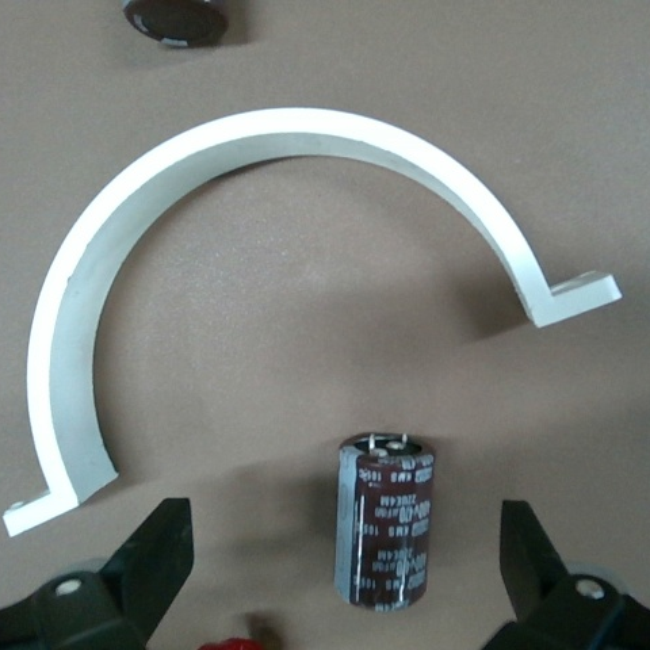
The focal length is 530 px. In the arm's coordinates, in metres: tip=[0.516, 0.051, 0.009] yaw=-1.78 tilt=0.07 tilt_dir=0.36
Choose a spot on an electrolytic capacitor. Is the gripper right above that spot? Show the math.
Electrolytic capacitor: at (385, 523)
Going straight down, the gripper lands at: (346, 529)
Offset right in the image ~ 0.013 m
Offset up in the image ~ 0.007 m
Image right, in the arm's axes = (cos(yaw), sin(yaw)) = (cos(-1.78), sin(-1.78)) = (-0.208, -0.978)
Image up, in the arm's axes = (-sin(yaw), cos(yaw)) = (0.978, -0.208)
Move = offset right * image right + offset up * image up = 0.013 * (-0.208, -0.978) + 0.007 * (0.978, -0.208) = (0.004, -0.014) m
Goal = tip + move = (0.516, 0.051) + (0.004, -0.014) = (0.520, 0.037) m
Length of the move = sqrt(0.004**2 + (-0.014)**2) = 0.015 m
Lined up (within 0.02 m)? 0.015 < 0.02, so yes
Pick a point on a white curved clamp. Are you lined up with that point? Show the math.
White curved clamp: at (279, 134)
Going straight down, the gripper lands at: (346, 529)
Offset right in the image ~ -0.016 m
Offset up in the image ~ 0.119 m
Image right, in the arm's axes = (cos(yaw), sin(yaw)) = (cos(-1.78), sin(-1.78)) = (-0.208, -0.978)
Image up, in the arm's axes = (-sin(yaw), cos(yaw)) = (0.978, -0.208)
Move = offset right * image right + offset up * image up = -0.016 * (-0.208, -0.978) + 0.119 * (0.978, -0.208) = (0.120, -0.009) m
Goal = tip + move = (0.516, 0.051) + (0.120, -0.009) = (0.636, 0.042) m
Length of the move = sqrt(0.120**2 + (-0.009)**2) = 0.120 m
Lined up (within 0.02 m)? 0.120 >= 0.02, so no
